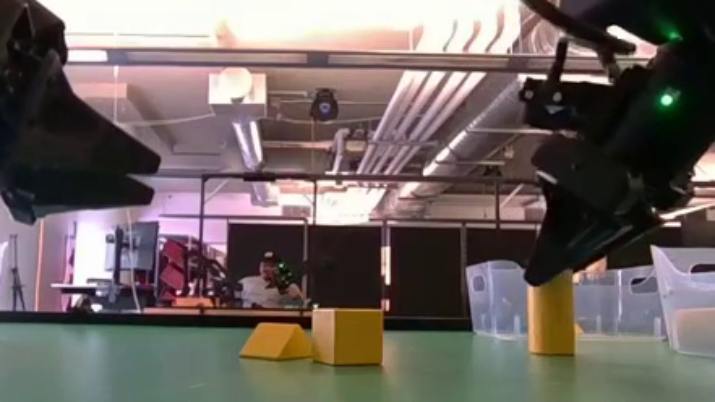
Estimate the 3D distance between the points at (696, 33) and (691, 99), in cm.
3.6
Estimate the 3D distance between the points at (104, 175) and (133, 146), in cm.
5.9
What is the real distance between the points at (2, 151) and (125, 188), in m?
0.07
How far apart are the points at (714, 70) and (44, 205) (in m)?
0.40
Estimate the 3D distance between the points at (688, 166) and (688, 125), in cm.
2.7
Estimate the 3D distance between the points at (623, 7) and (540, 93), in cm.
7.4
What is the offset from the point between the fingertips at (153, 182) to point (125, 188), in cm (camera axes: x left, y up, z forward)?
2.3, -0.2, 1.7
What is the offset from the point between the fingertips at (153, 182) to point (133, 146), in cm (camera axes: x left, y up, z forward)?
0.3, 1.6, -3.0
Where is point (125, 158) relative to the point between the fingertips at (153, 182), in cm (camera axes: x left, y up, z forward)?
0.7, 0.9, -3.4
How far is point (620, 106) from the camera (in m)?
0.33
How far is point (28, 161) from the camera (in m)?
0.28
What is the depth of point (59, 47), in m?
0.34
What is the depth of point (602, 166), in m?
0.27
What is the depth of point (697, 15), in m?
0.27
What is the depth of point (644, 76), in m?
0.31
